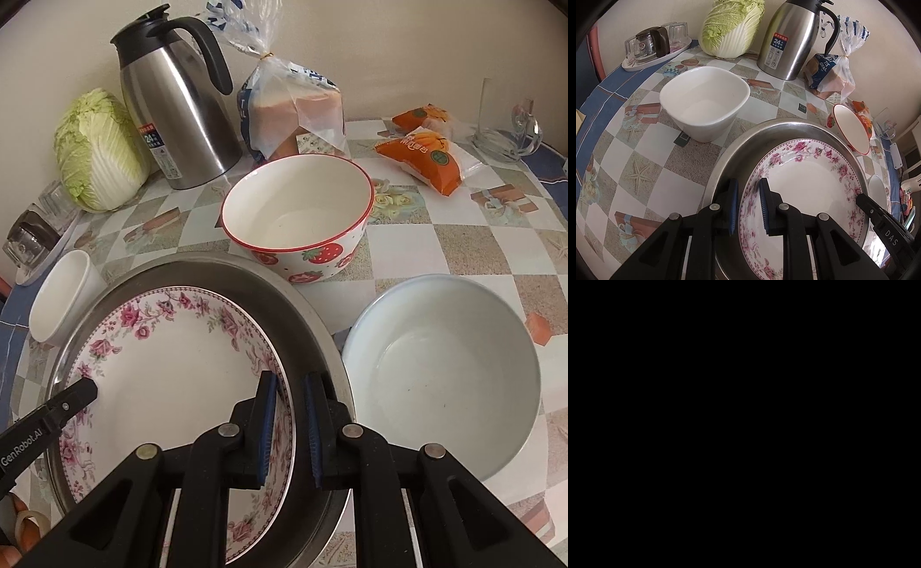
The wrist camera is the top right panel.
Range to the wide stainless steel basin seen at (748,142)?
12.9 cm
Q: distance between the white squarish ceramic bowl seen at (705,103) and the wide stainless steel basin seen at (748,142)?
13.4 cm
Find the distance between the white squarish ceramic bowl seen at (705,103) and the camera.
21.4 cm
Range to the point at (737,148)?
12.2 cm
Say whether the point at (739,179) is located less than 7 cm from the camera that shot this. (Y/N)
N
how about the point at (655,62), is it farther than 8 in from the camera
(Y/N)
Y
